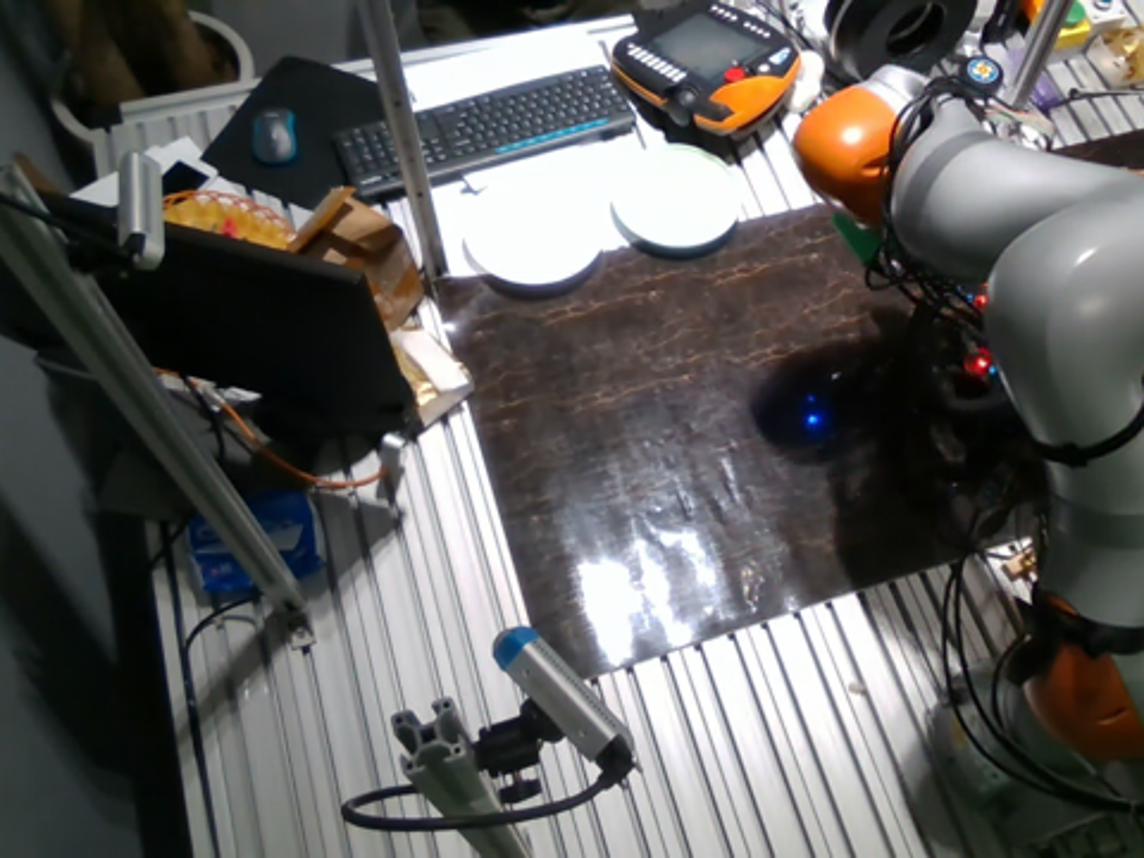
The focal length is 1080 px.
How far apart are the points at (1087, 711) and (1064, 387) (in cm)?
31.0
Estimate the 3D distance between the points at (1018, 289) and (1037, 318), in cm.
2.8
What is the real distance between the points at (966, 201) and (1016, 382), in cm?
19.1
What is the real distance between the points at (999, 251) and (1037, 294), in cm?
16.0
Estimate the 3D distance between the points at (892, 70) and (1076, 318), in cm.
46.4
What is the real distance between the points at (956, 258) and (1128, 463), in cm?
24.1
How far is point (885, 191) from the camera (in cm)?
114.7
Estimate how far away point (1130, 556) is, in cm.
90.6
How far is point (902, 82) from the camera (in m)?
1.135
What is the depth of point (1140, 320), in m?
0.809
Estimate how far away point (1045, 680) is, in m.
0.968
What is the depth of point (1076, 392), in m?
0.831
